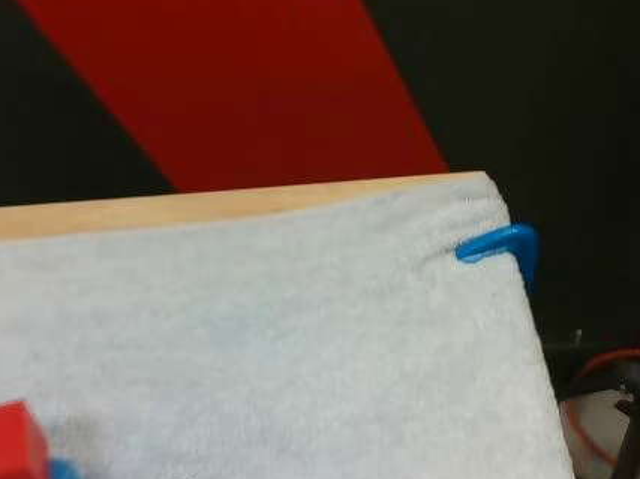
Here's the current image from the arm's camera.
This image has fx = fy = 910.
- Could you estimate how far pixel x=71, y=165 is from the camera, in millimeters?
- It's roughly 1001mm from the lens.
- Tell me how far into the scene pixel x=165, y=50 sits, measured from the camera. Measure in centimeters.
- It's roughly 89.7cm from the lens.
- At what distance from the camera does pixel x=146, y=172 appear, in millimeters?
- Depth: 1018mm.
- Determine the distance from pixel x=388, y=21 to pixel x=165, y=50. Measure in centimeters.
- It comes to 21.5cm.
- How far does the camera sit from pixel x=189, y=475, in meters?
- Around 0.498m.
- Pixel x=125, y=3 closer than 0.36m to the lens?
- Nope.
